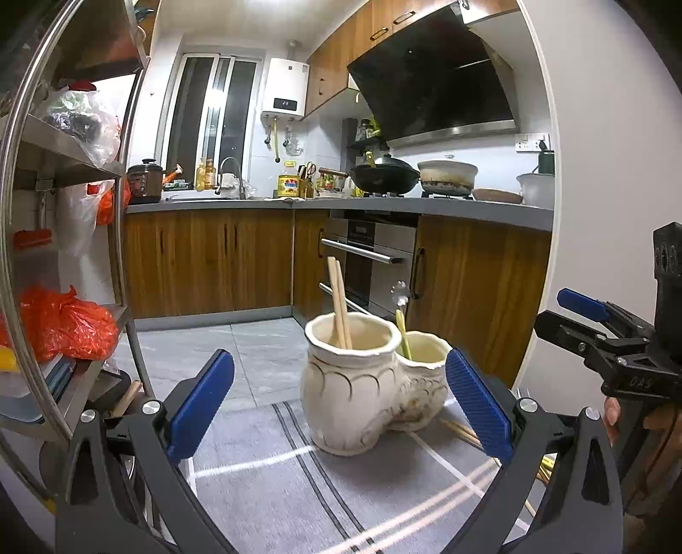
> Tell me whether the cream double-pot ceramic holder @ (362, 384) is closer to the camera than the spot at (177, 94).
yep
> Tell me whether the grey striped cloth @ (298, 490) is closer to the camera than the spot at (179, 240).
yep
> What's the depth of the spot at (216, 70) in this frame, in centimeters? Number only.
158.8
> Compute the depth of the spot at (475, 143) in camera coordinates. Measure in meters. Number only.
1.031
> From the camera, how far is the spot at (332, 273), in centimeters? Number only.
26.4
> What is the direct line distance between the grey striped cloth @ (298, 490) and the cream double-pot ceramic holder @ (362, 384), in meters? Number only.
0.123
